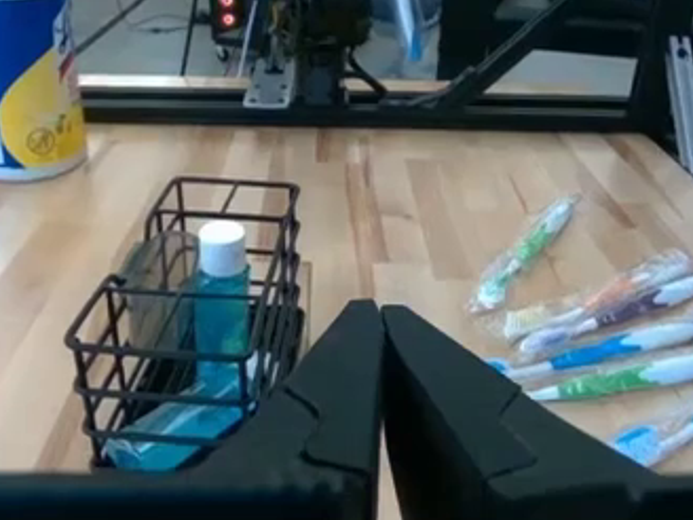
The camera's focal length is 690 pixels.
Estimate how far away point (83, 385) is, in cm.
28.1
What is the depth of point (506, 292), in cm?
49.0
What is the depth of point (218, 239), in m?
0.344
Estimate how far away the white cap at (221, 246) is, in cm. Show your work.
Real size ~ 3.0 cm
Edge pixels: (221, 220), (221, 277)
Size in the image = 277 - 220 = 57 px
Depth = focal length * real size / size in the image = 690 * 3.0 / 57 = 36.3 cm
